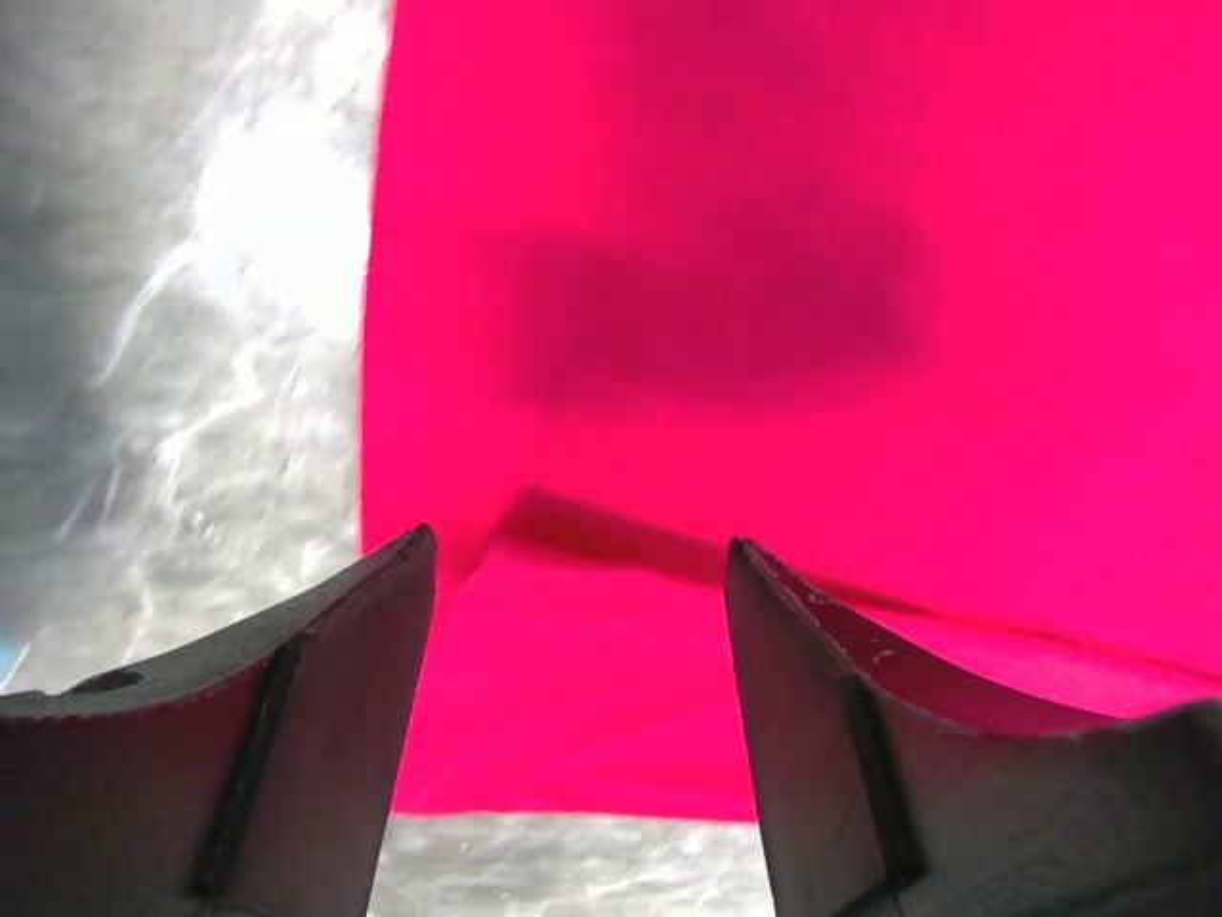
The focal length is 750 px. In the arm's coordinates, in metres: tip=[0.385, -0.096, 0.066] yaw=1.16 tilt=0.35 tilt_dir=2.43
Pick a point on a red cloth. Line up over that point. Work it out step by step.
Red cloth: pixel (842, 285)
Spot straight below the gripper: (566, 424)
Gap right in the image ~ 0.066 m
Gap up in the image ~ 0.036 m
Image right, in the arm's axes = (cos(yaw), sin(yaw)) = (cos(1.16), sin(1.16)) = (0.399, 0.917)
Image up, in the arm's axes = (-sin(yaw), cos(yaw)) = (-0.917, 0.399)
Move = gap right * image right + gap up * image up = 0.066 * (0.399, 0.917) + 0.036 * (-0.917, 0.399) = (-0.007, 0.075) m
Target = tip + move = (0.385, -0.096) + (-0.007, 0.075) = (0.378, -0.021) m
Distance to move = sqrt((-0.007)**2 + 0.075**2) = 0.075 m
Lined up already (within 0.02 m)? 0.075 >= 0.02, so no
